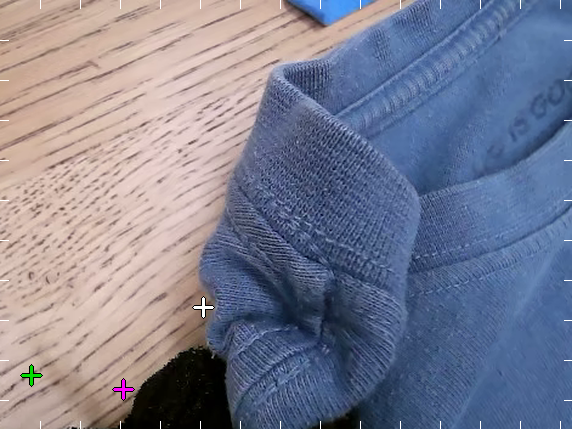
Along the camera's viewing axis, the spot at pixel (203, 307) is 8.5 cm out.
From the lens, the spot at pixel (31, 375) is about 7.4 cm away.
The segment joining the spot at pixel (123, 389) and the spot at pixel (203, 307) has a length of 2.1 cm.
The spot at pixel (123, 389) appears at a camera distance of 7.8 cm.
